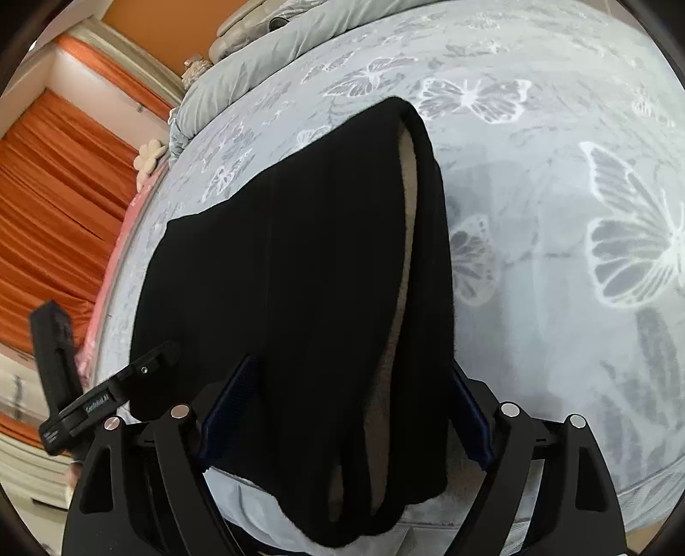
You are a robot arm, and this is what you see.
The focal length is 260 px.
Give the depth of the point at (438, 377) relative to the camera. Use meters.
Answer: Around 0.093 m.
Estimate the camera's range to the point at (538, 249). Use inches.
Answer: About 4.1 in.
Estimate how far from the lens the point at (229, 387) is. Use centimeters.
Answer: Depth: 9.0 cm.
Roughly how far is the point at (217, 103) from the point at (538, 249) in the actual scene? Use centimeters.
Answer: Looks like 121.0 cm.
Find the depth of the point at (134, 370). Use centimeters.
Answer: About 14.3 cm.
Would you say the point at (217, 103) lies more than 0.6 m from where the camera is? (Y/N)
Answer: Y
